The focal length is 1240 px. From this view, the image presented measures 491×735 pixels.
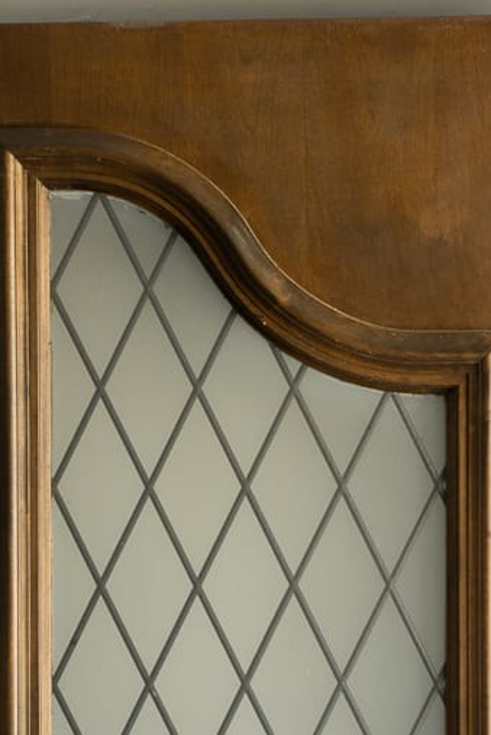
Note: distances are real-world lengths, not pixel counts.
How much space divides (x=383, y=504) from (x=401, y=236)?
0.92 ft

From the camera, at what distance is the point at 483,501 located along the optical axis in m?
1.30

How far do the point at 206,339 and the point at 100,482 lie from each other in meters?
0.19

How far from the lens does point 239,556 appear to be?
131 cm

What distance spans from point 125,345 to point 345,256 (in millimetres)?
246

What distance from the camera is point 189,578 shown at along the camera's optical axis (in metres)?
1.31

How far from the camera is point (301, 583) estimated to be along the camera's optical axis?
51.8 inches

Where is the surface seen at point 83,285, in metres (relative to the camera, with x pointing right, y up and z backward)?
(-0.17, 0.09, -1.32)

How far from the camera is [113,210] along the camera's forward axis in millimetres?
1324

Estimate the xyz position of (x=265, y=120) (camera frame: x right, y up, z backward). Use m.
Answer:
(0.02, 0.25, -1.31)

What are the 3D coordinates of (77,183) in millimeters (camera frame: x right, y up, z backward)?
(-175, 190, -1311)

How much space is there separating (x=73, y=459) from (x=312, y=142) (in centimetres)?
41

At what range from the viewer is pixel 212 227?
1307mm

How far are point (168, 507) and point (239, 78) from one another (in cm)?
45

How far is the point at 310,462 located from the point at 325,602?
0.49 feet

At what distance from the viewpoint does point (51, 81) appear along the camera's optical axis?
1299 millimetres

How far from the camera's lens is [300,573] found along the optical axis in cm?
132

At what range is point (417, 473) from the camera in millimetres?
1331
